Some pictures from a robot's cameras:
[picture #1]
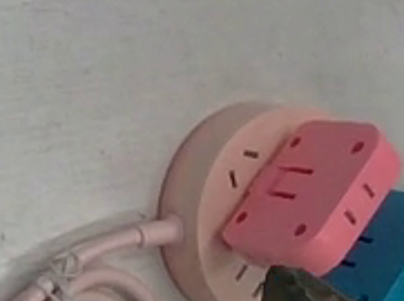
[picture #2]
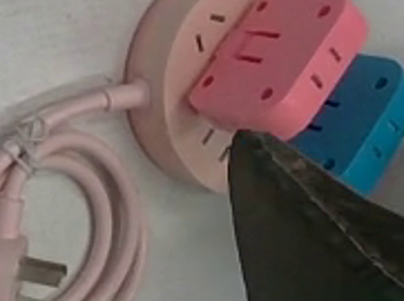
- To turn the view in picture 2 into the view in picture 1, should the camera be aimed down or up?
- Up
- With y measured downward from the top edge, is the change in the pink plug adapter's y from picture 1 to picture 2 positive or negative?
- Negative
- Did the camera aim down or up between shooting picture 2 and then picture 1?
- Up
